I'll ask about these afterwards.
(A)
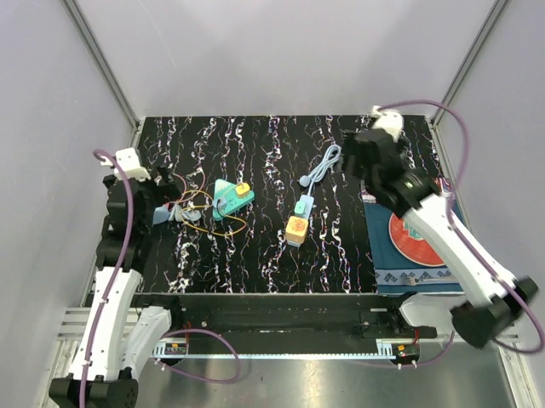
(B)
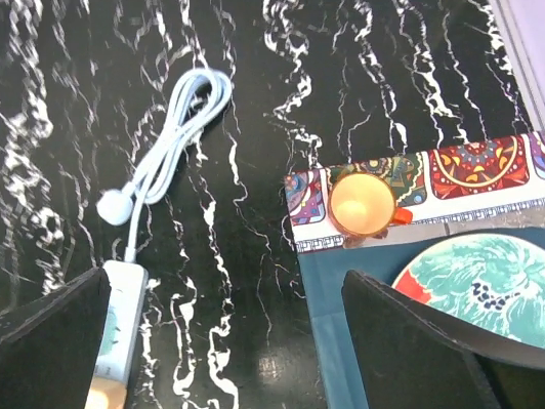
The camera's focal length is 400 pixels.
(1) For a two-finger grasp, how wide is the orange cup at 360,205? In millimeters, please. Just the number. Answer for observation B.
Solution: 66
